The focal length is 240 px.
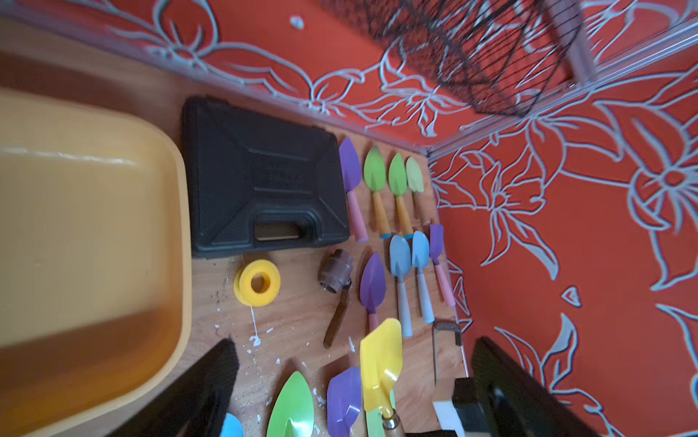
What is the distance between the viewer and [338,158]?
1.424 ft

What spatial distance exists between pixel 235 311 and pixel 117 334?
0.380ft

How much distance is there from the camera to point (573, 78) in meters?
0.527

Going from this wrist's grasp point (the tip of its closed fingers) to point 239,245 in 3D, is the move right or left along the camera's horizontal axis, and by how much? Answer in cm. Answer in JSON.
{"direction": "left", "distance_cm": 13.6}

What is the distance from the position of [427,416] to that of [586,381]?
36.5 cm

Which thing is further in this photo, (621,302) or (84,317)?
(621,302)

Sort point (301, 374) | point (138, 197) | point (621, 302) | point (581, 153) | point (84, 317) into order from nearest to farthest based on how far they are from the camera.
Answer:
point (84, 317) → point (138, 197) → point (301, 374) → point (621, 302) → point (581, 153)

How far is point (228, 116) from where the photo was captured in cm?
31.9

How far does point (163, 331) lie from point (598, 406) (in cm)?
82.9

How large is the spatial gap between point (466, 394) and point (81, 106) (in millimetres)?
451

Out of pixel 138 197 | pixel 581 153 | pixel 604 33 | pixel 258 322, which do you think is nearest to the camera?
pixel 138 197

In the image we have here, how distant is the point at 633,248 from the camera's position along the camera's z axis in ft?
1.627

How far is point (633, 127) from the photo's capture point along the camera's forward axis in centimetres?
50.0

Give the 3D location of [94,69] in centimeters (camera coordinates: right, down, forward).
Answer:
(-31.2, -16.0, 29.4)

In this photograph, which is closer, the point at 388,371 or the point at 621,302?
the point at 388,371

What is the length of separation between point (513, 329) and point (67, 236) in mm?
869

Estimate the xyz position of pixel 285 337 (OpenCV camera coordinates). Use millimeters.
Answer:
(-101, 178, 369)

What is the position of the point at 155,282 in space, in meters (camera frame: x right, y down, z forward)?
(-0.229, 0.077, 0.284)

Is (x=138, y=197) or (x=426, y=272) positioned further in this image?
(x=426, y=272)

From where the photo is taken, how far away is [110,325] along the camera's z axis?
0.252 m

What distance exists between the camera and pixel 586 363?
544 mm

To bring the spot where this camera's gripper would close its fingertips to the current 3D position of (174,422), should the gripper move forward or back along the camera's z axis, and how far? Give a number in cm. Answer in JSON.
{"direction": "back", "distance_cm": 3.1}

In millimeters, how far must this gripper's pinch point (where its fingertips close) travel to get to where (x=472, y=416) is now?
229

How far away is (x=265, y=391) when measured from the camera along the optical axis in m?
0.335

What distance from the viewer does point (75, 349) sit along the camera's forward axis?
0.234m

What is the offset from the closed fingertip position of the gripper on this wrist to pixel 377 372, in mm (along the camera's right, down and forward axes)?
(30, 135, 207)

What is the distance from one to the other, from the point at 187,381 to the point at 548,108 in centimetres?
80.9
